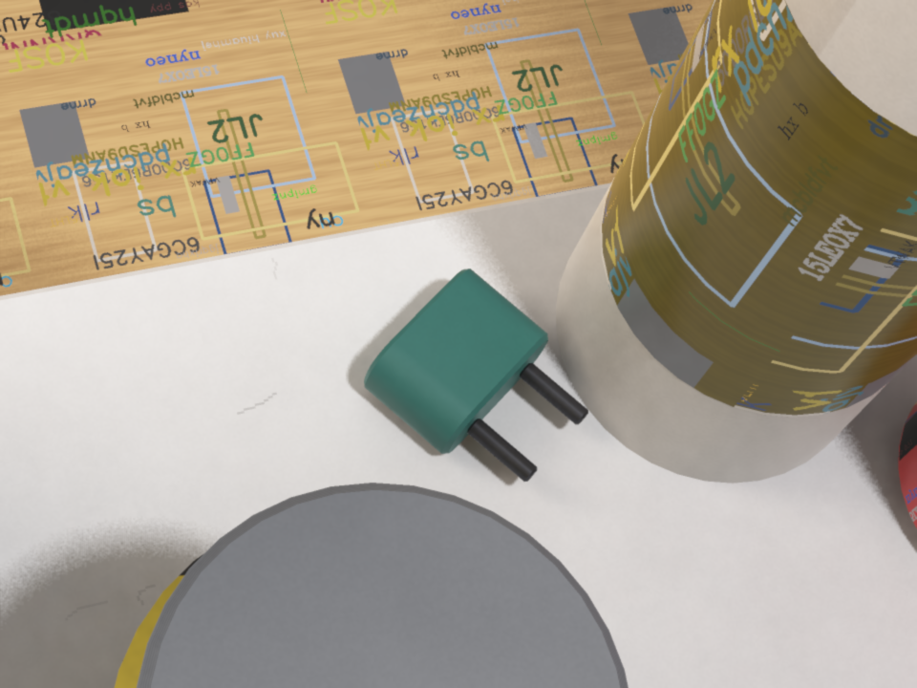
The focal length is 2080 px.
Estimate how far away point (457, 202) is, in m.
1.254
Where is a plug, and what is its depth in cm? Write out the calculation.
Position in the image: (465, 369)
Edge pixels: (431, 444), (535, 322)
Size in the image = √((535 - 431)² + (444 - 322)²) = 160 px
Physical size ≈ 3.6 cm
Depth = focal length × physical size / size in the image = 2080 × 3.6 / 160 = 46.8 cm
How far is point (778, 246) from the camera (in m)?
0.386
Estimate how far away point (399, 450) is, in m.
0.465
